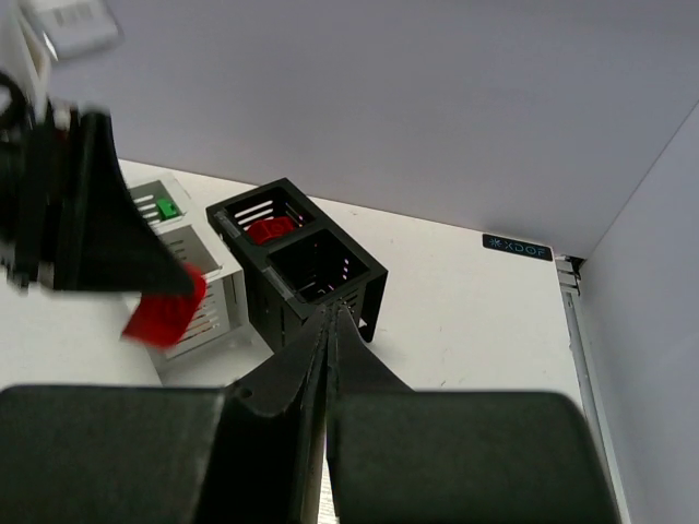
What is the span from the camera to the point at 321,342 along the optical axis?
0.108 meters

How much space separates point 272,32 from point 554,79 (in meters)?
0.357

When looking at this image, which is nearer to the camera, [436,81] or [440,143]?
[436,81]

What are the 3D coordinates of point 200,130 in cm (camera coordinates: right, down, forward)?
(-23.5, -21.7, 66.8)

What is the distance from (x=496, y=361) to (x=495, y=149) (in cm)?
29.1

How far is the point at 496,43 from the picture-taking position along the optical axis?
50.2 cm

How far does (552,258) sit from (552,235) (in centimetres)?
3.7

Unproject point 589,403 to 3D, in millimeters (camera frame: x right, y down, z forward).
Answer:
(287, 162, 508)

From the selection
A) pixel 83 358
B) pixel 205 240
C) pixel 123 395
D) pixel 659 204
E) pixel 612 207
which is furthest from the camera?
pixel 612 207

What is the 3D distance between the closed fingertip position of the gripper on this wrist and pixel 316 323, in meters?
0.025

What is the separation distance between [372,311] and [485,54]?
0.339 m

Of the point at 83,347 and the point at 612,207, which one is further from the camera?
the point at 612,207

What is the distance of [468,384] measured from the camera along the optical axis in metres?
0.500

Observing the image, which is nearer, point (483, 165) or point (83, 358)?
point (83, 358)

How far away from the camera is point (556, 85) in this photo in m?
0.521

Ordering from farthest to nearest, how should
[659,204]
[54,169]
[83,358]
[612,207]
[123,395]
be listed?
[612,207]
[659,204]
[83,358]
[54,169]
[123,395]

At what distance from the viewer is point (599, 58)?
0.492 m

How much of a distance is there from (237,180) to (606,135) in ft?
1.810

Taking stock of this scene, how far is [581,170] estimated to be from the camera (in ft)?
1.938

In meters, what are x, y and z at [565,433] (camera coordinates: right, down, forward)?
(0.016, 0.012, 0.032)

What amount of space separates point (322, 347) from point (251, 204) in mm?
424

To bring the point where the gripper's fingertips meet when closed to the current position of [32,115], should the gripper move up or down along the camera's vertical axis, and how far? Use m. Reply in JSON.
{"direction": "up", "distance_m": 0.090}

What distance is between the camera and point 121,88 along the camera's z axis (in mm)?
645

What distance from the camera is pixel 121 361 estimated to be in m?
0.479

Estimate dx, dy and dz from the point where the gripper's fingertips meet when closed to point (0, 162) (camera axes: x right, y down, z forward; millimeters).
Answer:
(-161, -68, 54)

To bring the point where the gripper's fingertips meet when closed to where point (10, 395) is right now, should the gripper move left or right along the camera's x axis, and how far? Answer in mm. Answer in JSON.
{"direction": "left", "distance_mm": 21}

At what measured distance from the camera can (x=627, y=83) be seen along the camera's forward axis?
1.650 feet
